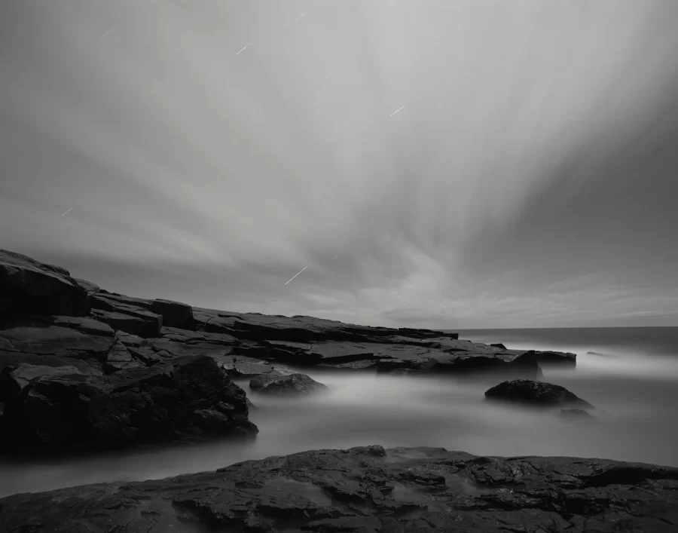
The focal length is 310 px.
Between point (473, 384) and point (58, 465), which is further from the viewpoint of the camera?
point (473, 384)

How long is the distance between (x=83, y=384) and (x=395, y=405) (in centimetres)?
1105

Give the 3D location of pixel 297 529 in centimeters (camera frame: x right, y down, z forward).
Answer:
(-45, 282, 334)

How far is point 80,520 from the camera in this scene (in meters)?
3.35

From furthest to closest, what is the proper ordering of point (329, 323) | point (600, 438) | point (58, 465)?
1. point (329, 323)
2. point (600, 438)
3. point (58, 465)

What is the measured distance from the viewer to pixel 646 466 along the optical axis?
14.5 feet

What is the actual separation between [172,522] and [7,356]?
11050 millimetres

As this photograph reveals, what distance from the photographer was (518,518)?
3461mm

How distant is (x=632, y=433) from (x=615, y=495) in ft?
28.6

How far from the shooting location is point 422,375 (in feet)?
65.4

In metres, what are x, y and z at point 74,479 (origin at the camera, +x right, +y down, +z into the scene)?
(-4.82, 3.89, 5.67)

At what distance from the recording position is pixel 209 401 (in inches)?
299

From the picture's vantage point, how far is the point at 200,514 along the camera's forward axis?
3561mm

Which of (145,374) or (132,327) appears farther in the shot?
(132,327)

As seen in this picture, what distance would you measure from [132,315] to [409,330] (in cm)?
2228

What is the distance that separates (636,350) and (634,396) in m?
53.8

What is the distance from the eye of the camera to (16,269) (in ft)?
40.9

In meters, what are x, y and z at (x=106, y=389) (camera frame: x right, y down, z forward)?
(-5.10, 2.70, 6.82)

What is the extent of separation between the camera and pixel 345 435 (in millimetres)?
9281

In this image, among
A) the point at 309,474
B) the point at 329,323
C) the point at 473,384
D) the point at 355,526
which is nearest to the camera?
the point at 355,526

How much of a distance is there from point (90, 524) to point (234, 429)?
460cm

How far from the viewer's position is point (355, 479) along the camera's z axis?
4438 mm
